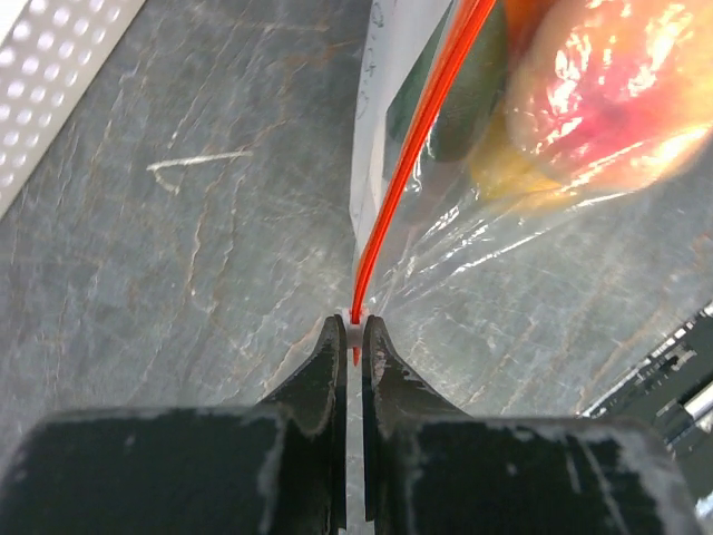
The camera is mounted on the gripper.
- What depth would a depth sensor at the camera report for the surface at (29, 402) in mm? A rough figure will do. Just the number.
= 314
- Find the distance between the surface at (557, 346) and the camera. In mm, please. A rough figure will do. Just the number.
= 300
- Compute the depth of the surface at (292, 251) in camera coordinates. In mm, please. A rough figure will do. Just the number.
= 290
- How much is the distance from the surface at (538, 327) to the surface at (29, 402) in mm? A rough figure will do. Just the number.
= 369
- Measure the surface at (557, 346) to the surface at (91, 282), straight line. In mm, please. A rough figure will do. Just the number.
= 324
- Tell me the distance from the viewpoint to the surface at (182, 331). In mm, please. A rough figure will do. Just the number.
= 302
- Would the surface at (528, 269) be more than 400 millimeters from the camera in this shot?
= nope
